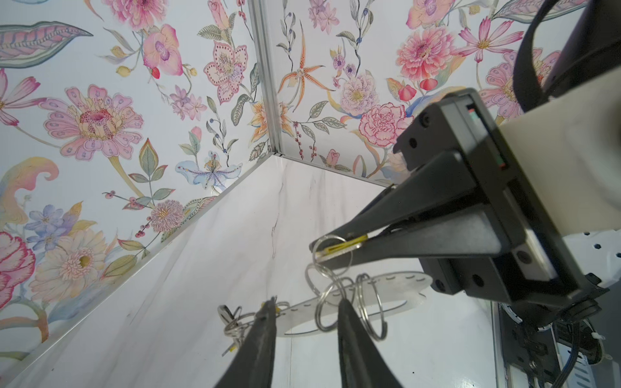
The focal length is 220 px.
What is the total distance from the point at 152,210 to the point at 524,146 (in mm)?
693

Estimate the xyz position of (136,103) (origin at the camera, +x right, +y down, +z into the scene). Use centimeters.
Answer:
(-37.7, -17.5, 48.2)

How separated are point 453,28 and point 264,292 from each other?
2.217ft

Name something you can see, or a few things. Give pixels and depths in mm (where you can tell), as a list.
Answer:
- metal corner post (268, 84): 779 mm
- keyring (362, 300)

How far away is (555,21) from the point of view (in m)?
0.405

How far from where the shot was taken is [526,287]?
0.343 ft

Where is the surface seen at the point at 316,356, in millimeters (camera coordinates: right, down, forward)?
(17, 270, 375)

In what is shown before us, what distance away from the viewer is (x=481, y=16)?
447 millimetres

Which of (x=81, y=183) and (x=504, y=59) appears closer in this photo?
(x=81, y=183)

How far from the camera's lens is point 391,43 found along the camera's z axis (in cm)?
54.8

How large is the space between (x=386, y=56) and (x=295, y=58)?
11.05 inches

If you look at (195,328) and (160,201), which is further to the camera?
(160,201)

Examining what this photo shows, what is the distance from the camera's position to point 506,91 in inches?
19.31

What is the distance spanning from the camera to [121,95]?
454 mm

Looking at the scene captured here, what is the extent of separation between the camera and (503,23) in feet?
1.438

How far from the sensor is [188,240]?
1.882ft

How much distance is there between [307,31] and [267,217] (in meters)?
0.516

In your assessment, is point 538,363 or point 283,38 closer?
point 538,363
